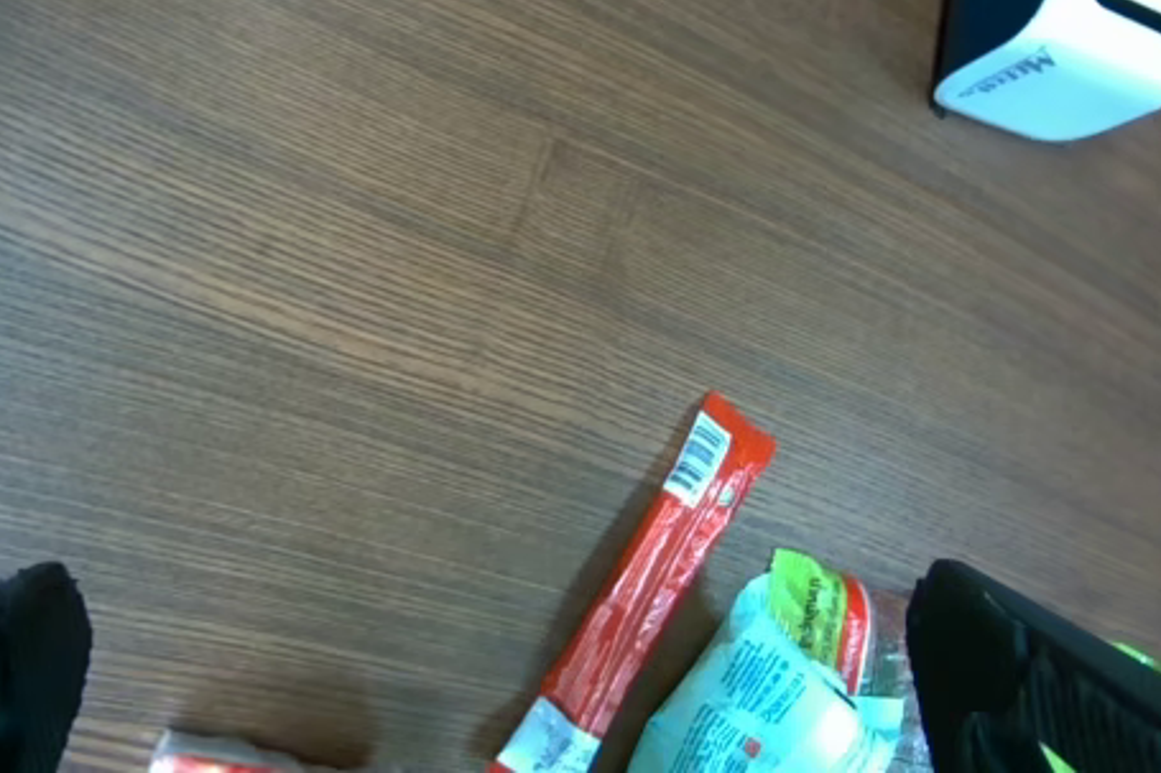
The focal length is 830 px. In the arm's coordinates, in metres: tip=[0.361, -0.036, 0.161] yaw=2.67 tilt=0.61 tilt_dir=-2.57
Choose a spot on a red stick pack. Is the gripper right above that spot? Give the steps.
Red stick pack: pixel (723, 457)
Spot straight below the gripper: (308, 453)
Offset right in the image ≈ 0.150 m
Offset up in the image ≈ -0.004 m
Image right, in the arm's axes = (cos(yaw), sin(yaw)) = (cos(2.67), sin(2.67)) = (-0.891, 0.454)
Image up, in the arm's axes = (-sin(yaw), cos(yaw)) = (-0.454, -0.891)
Move = offset right × image right + offset up × image up = 0.150 × (-0.891, 0.454) + (-0.004) × (-0.454, -0.891) = (-0.132, 0.072) m
Target = tip + move = (0.361, -0.036) + (-0.132, 0.072) = (0.229, 0.036) m
Length of the move = √((-0.132)² + 0.072²) = 0.150 m
Lined up (within 0.02 m)? 0.150 ≥ 0.02, so no
